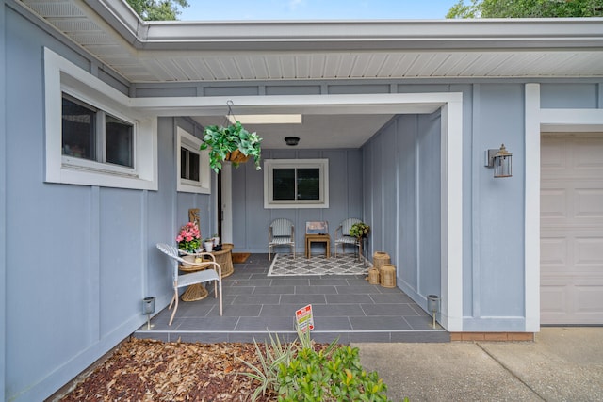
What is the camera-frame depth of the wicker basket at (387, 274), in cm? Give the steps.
Edge pixels: (388, 263), (388, 288)
True size across the view: about 31.6 cm
Size in pixels = 288 - 263 = 25 px
Focal length: about 240 px
Distance = focal length * true size / size in pixels = 240 * 31.6 / 25 = 303.4 cm
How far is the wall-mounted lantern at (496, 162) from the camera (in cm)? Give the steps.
Edge pixels: (502, 143), (502, 177)
True size across the view: about 28.4 cm
Size in pixels = 177 - 143 = 34 px
Distance = focal length * true size / size in pixels = 240 * 28.4 / 34 = 200.5 cm
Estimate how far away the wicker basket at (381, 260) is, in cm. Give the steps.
Edge pixels: (372, 261), (391, 261)
True size across the view: about 26.0 cm
Size in pixels = 391 - 372 = 19 px
Distance = focal length * true size / size in pixels = 240 * 26.0 / 19 = 328.4 cm
